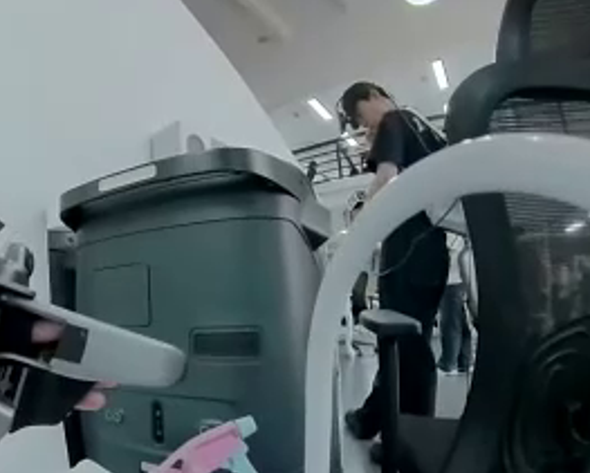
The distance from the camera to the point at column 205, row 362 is 53.0 centimetres.
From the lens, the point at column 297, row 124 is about 686.2 centimetres away.
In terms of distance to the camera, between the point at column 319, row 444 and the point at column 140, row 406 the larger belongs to the point at column 140, row 406.
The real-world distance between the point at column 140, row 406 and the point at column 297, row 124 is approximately 682.7 centimetres.
